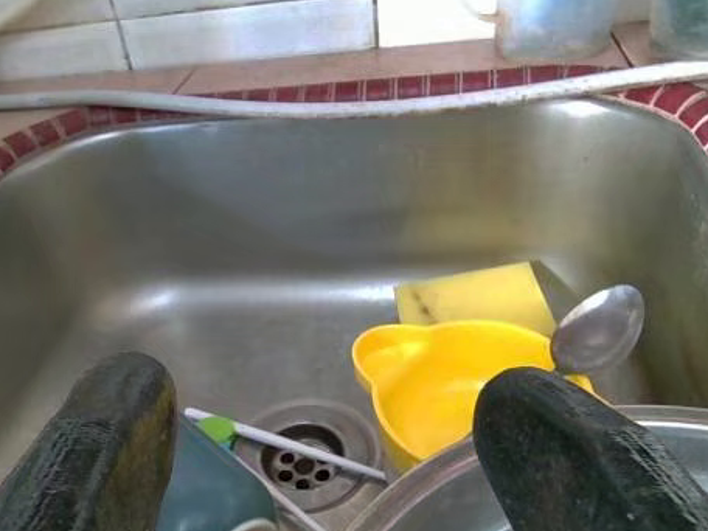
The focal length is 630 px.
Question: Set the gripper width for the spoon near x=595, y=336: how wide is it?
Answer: 0.046 m.

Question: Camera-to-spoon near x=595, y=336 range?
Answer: 0.310 m.

